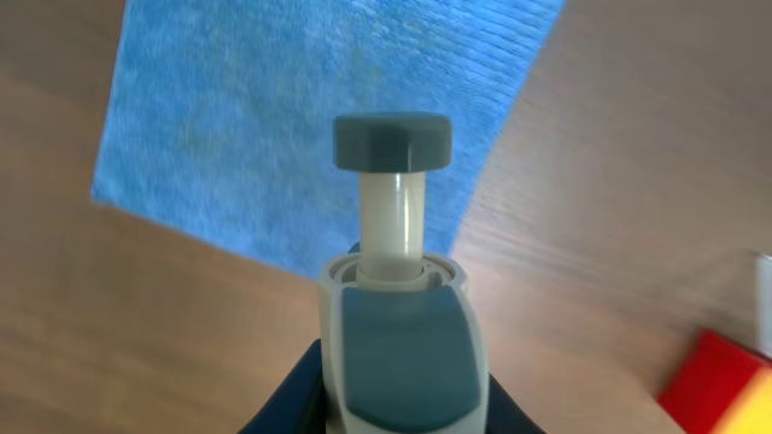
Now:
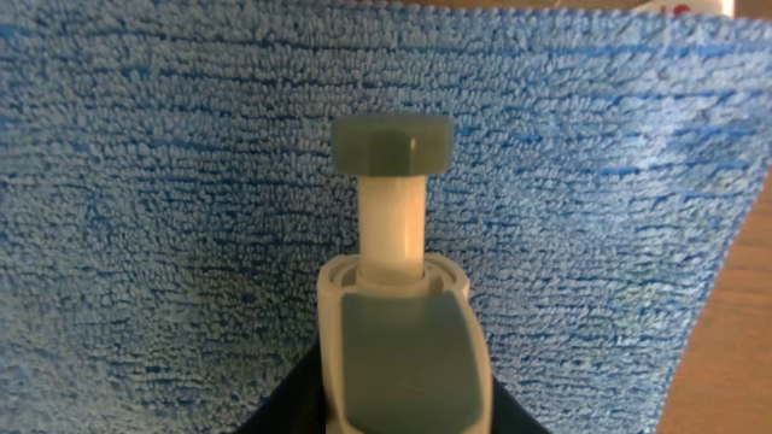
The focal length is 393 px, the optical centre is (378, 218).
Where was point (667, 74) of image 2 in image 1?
out of view
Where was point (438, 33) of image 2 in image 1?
out of view
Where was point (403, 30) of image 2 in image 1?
out of view
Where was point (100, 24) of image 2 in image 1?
out of view
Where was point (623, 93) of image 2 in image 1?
out of view
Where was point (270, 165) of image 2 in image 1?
out of view
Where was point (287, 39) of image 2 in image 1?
out of view
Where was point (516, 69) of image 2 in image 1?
out of view
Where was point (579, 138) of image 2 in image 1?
out of view
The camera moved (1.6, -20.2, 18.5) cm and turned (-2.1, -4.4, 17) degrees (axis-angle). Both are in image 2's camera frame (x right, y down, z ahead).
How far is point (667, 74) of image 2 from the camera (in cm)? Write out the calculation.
In image 1: out of view, so can't triangulate
Depth by eye ≈ 7.3 cm
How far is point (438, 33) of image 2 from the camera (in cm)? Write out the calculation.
In image 1: out of view, so can't triangulate
Depth by eye ≈ 7.3 cm
